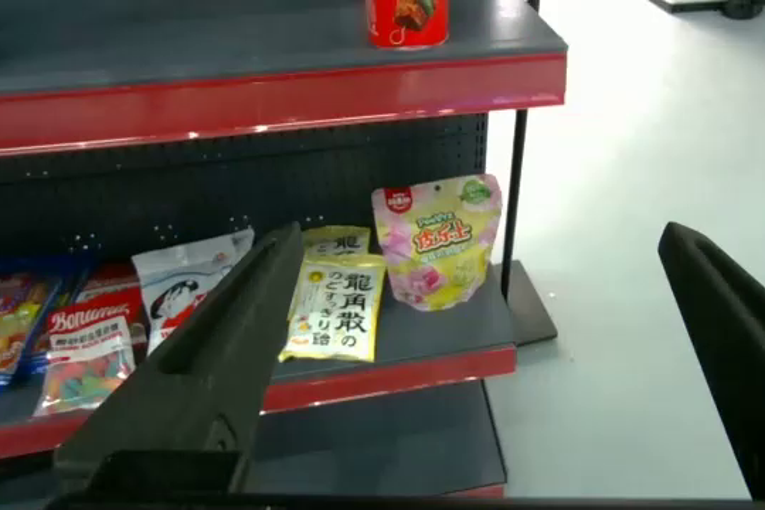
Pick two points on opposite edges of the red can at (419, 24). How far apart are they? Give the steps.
Real span ≈ 6.1 cm
Edge pixels: (369, 24), (448, 24)
Apparent span = 448 − 369 = 79 px
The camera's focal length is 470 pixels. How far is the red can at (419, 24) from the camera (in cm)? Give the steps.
Depth = focal length × real span / apparent span = 470 × 6.1 / 79 = 36.3 cm
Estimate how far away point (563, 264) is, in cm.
154.1
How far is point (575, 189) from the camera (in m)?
1.784
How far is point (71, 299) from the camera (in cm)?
72.3
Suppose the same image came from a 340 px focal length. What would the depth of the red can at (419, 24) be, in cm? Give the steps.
Depth = focal length × real span / apparent span = 340 × 6.1 / 79 = 26.3 cm
